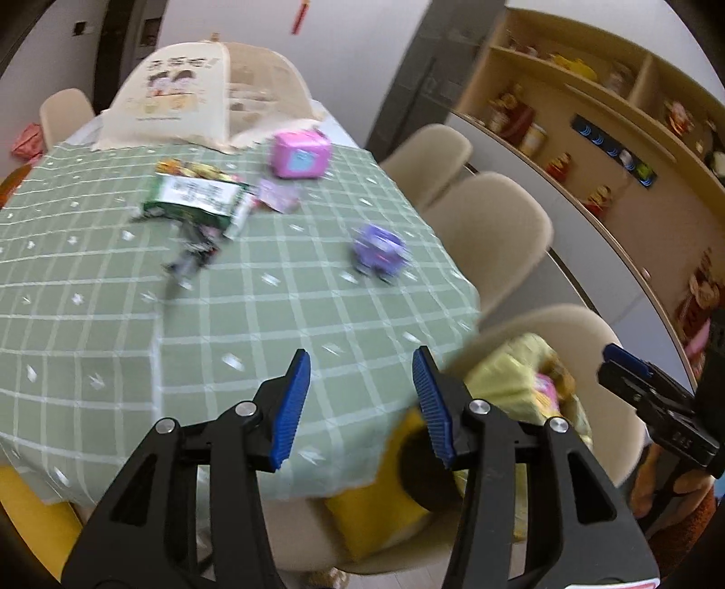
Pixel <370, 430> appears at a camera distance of 0.235 meters.
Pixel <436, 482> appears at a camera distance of 0.349 meters.
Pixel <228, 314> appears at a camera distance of 0.258 meters.
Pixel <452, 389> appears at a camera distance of 0.085 meters.
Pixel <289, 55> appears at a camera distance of 1.375 meters.
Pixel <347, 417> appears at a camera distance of 0.233 meters.
